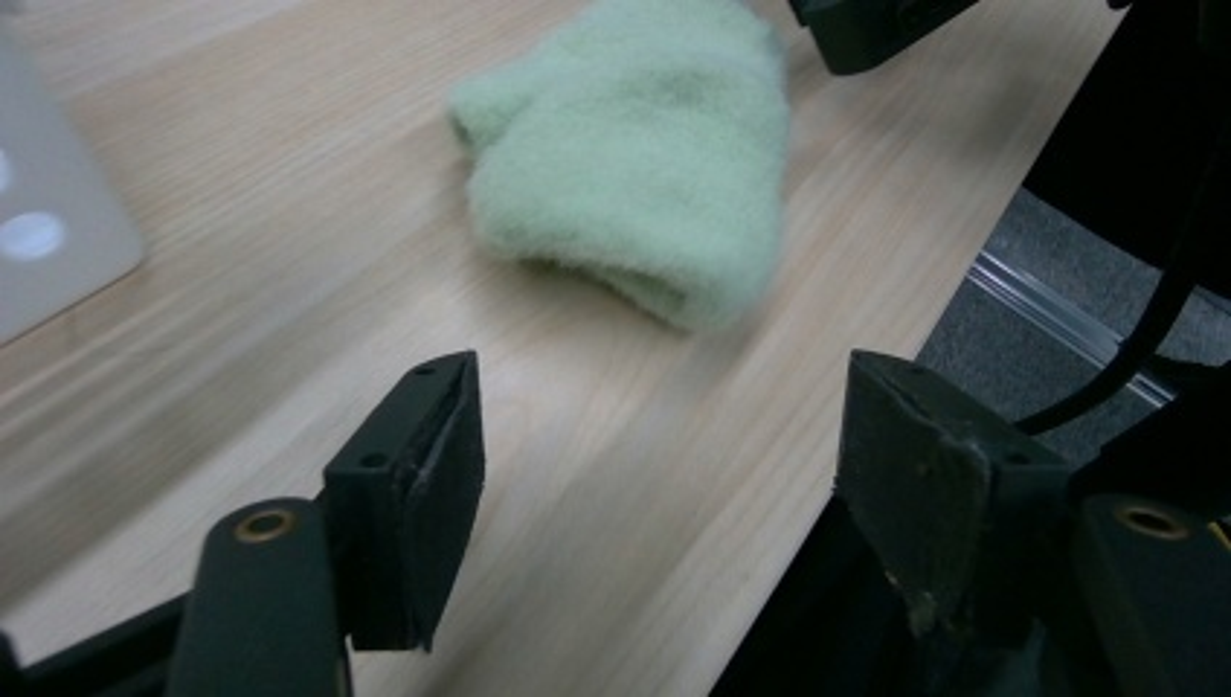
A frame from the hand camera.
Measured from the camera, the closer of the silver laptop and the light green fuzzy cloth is the silver laptop.
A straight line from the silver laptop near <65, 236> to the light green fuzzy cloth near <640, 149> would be 112 mm long.
